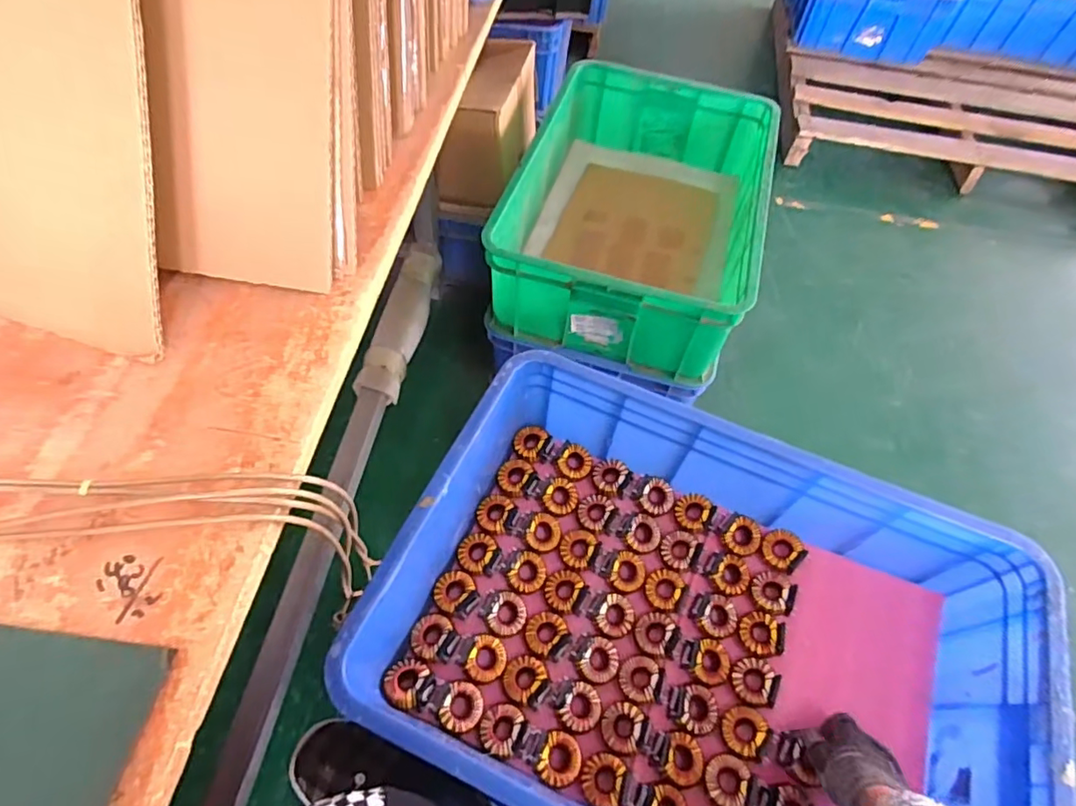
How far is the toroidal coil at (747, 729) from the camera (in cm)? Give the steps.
Opposite edges: (745, 706), (745, 758)
True size ≈ 5.5 cm
Size in the image = 758 − 706 = 52 px
Focal length ≈ 570 px
Depth = focal length × true size / size in the image = 570 × 5.5 / 52 = 60.3 cm
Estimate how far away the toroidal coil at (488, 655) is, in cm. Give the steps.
Opposite edges: (485, 634), (485, 683)
True size ≈ 5.4 cm
Size in the image = 683 − 634 = 49 px
Depth = focal length × true size / size in the image = 570 × 5.4 / 49 = 62.8 cm
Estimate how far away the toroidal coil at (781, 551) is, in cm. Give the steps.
Opposite edges: (764, 535), (798, 563)
True size ≈ 5.5 cm
Size in the image = √((798 − 764)² + (563 − 535)²) = 44 px
Depth = focal length × true size / size in the image = 570 × 5.5 / 44 = 71.2 cm
